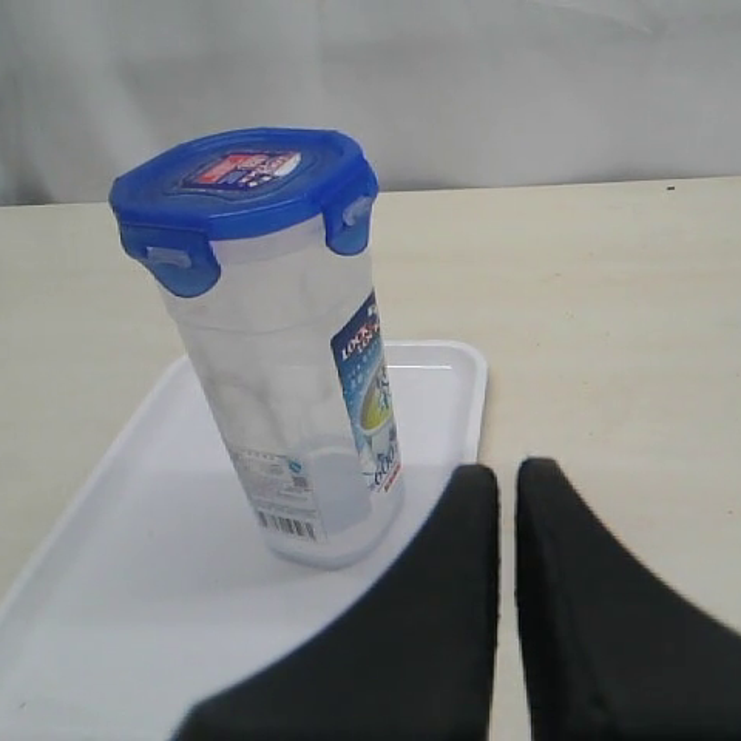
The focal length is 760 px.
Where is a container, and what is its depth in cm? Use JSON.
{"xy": [249, 223], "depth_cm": 23.8}
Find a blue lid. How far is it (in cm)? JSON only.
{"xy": [246, 184], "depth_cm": 25.8}
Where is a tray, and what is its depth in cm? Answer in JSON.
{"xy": [153, 601], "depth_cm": 34.1}
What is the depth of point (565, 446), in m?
0.397
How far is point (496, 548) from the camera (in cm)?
9.7
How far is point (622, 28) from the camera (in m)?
0.596
